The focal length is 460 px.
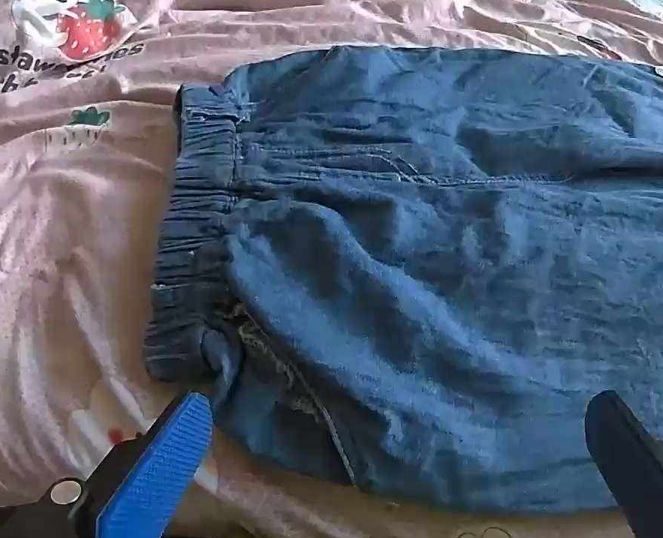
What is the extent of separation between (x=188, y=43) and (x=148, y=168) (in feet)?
0.651

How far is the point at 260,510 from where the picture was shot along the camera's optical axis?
0.170 metres

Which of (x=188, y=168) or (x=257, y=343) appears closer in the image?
(x=257, y=343)

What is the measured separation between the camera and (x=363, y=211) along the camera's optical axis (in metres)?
0.222

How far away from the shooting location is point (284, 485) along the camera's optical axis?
0.174m

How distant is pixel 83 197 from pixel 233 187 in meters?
0.106

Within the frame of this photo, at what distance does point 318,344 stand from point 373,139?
0.141 meters

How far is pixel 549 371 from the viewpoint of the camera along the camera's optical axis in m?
0.180

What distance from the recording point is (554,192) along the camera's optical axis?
0.240 m

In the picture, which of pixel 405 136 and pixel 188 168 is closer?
pixel 188 168

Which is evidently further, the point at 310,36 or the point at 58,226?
the point at 310,36

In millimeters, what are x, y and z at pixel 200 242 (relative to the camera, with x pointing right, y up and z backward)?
(-60, 12, -206)

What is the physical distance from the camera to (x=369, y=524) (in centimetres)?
16.7

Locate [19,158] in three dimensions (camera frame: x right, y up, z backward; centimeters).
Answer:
(-25.3, 8.5, -29.9)

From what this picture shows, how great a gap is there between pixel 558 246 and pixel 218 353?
0.170 metres

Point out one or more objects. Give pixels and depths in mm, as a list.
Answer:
- pink strawberry-print quilt (28, 238): 240 mm

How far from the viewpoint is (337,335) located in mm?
181

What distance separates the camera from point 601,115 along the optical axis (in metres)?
0.310
